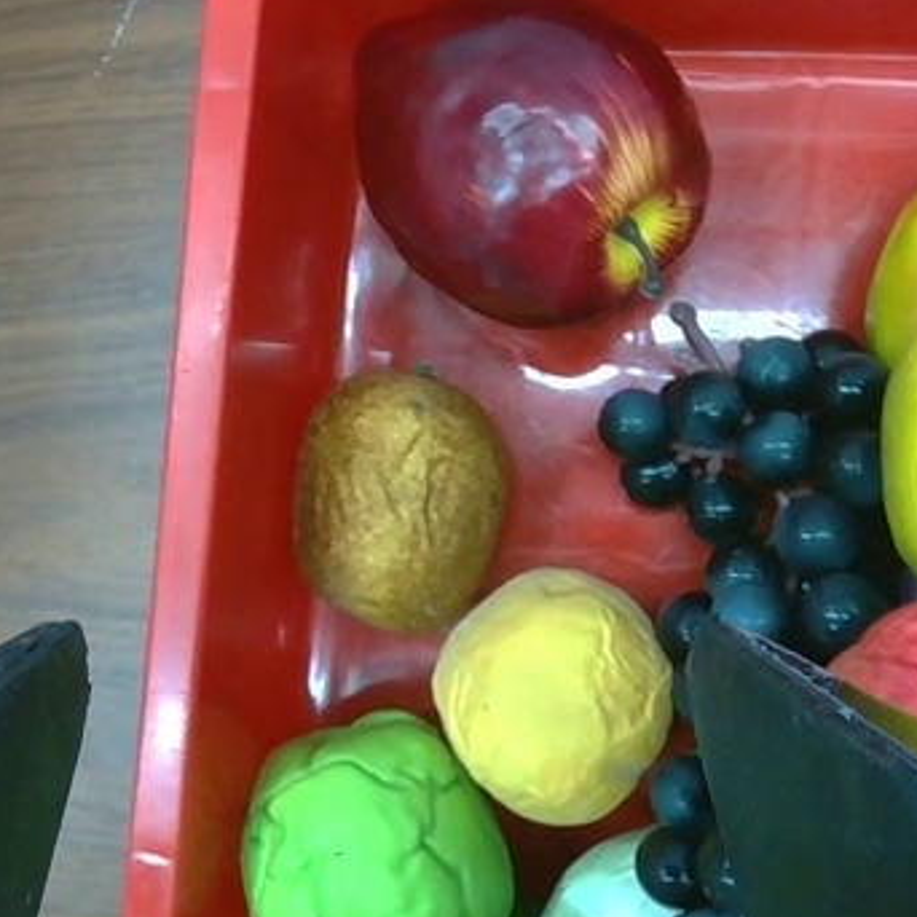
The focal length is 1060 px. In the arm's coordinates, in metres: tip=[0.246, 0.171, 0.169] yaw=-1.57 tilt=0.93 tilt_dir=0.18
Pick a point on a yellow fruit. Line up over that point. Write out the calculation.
Yellow fruit: pixel (553, 674)
Going straight down, the gripper lands at: (492, 605)
Error right in the image ≈ 0.016 m
Error up in the image ≈ -0.014 m
Image right, in the arm's axes = (cos(yaw), sin(yaw)) = (cos(-1.57), sin(-1.57)) = (0.001, -1.000)
Image up, in the arm's axes = (-sin(yaw), cos(yaw)) = (1.000, 0.001)
Move = error right × image right + error up × image up = 0.016 × (0.001, -1.000) + (-0.014) × (1.000, 0.001) = (-0.014, -0.016) m
Target = tip + move = (0.246, 0.171) + (-0.014, -0.016) = (0.232, 0.155) m
Length of the move = √((-0.014)² + (-0.016)²) = 0.021 m
Lined up before moving (within 0.02 m)? 0.021 ≥ 0.02, so no
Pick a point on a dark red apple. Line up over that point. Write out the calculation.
Dark red apple: pixel (529, 146)
Going straight down, the gripper lands at: (492, 605)
Error right in the image ≈ 0.013 m
Error up in the image ≈ 0.098 m
Image right, in the arm's axes = (cos(yaw), sin(yaw)) = (cos(-1.57), sin(-1.57)) = (0.001, -1.000)
Image up, in the arm's axes = (-sin(yaw), cos(yaw)) = (1.000, 0.001)
Move = error right × image right + error up × image up = 0.013 × (0.001, -1.000) + 0.098 × (1.000, 0.001) = (0.098, -0.013) m
Target = tip + move = (0.246, 0.171) + (0.098, -0.013) = (0.344, 0.158) m
Length of the move = √(0.098² + (-0.013)²) = 0.099 m
Lined up before moving (within 0.02 m)? 0.099 ≥ 0.02, so no
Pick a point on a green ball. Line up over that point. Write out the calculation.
Green ball: pixel (376, 856)
Going straight down, the gripper lands at: (492, 605)
Error right in the image ≈ -0.024 m
Error up in the image ≈ -0.057 m
Image right, in the arm's axes = (cos(yaw), sin(yaw)) = (cos(-1.57), sin(-1.57)) = (0.001, -1.000)
Image up, in the arm's axes = (-sin(yaw), cos(yaw)) = (1.000, 0.001)
Move = error right × image right + error up × image up = -0.024 × (0.001, -1.000) + (-0.057) × (1.000, 0.001) = (-0.057, 0.024) m
Target = tip + move = (0.246, 0.171) + (-0.057, 0.024) = (0.189, 0.195) m
Length of the move = √((-0.057)² + 0.024²) = 0.062 m
Lined up before moving (within 0.02 m)? 0.062 ≥ 0.02, so no
